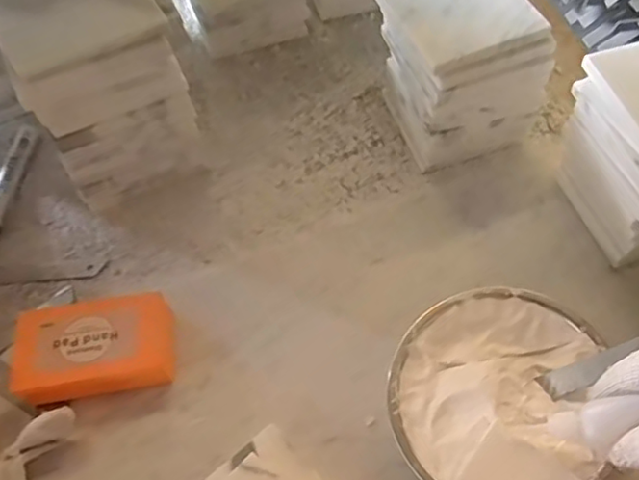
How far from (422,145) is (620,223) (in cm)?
17.4

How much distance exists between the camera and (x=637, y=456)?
10.97 inches

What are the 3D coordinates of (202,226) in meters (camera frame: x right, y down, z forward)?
(-0.093, -0.009, 0.521)

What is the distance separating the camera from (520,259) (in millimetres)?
457

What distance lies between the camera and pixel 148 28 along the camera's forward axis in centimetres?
44.6

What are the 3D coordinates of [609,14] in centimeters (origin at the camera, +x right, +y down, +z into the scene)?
(80.1, -62.1, 159.4)

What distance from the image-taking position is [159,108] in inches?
19.20

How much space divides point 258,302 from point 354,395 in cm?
10.6

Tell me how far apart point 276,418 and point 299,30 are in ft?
1.317

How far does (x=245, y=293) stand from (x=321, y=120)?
19.1 centimetres

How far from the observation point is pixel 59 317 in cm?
44.2

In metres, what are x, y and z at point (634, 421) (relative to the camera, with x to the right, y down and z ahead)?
(0.165, 0.095, 0.287)

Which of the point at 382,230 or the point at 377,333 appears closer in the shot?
the point at 377,333

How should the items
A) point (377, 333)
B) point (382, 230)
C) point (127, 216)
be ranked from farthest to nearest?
point (127, 216), point (382, 230), point (377, 333)

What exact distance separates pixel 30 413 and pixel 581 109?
0.439 metres

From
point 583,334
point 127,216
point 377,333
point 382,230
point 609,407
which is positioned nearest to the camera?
point 609,407

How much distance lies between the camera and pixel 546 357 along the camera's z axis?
379 millimetres

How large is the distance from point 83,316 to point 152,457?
0.353 feet

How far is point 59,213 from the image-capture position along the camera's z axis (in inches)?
21.46

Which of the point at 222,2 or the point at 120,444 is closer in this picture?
the point at 120,444

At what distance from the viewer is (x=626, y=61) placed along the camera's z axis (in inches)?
15.13

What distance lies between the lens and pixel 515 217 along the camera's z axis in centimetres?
47.7

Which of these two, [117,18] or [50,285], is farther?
[50,285]
